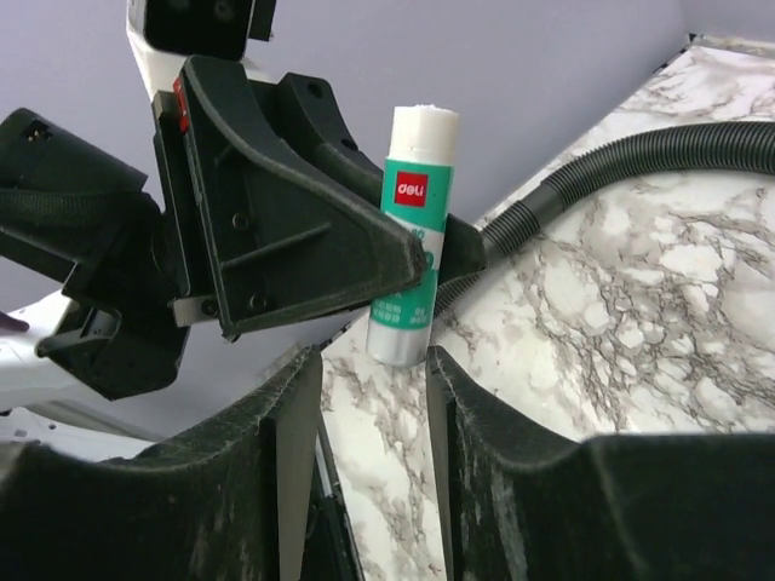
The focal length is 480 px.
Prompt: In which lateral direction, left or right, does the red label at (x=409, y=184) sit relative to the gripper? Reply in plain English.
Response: That's right.

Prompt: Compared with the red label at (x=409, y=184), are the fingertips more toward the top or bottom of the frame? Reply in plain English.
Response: The fingertips are closer to the bottom edge than the red label at (x=409, y=184).

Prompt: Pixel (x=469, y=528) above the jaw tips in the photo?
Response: No.

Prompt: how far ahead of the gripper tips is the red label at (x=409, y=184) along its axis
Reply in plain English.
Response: Around 2.0 cm to go.

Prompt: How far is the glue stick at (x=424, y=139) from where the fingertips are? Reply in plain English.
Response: About 6.7 cm.

